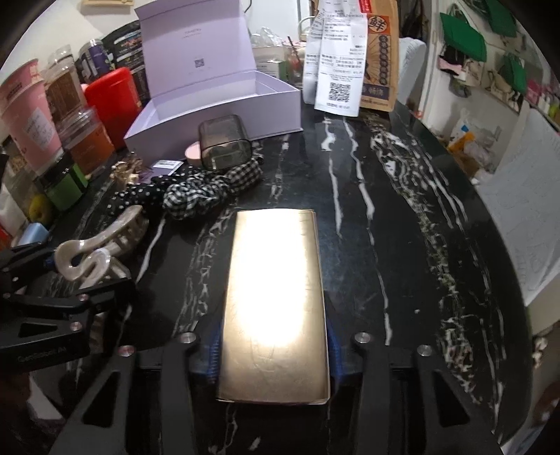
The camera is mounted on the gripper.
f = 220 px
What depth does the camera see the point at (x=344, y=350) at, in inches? Roughly 2.9 in from the viewpoint.
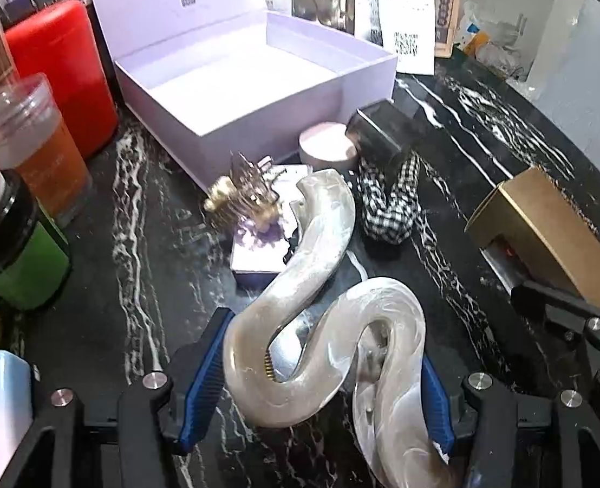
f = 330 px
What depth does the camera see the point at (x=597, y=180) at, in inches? Roughly 10.6 in from the viewpoint.
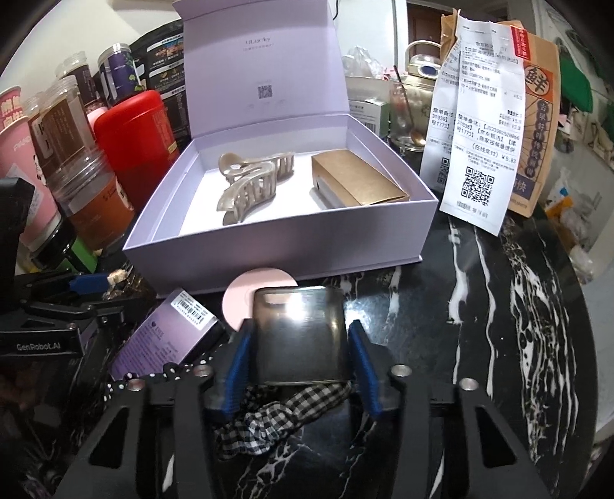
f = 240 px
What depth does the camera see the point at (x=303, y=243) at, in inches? Roughly 5.8 in from the viewpoint.
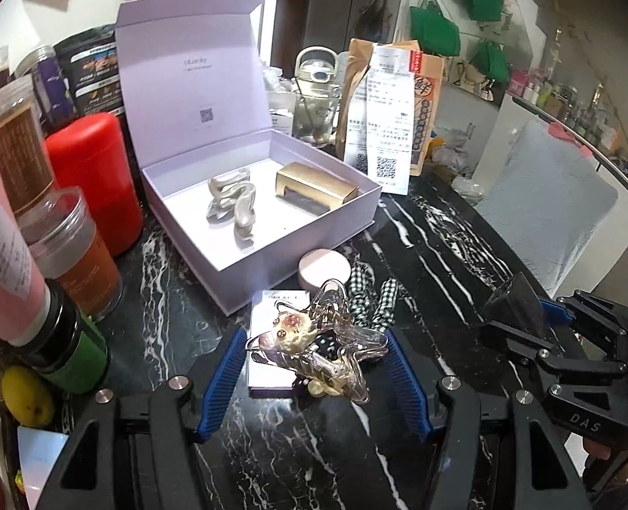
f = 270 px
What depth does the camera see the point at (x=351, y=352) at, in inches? Roughly 4.0 in from the viewpoint.
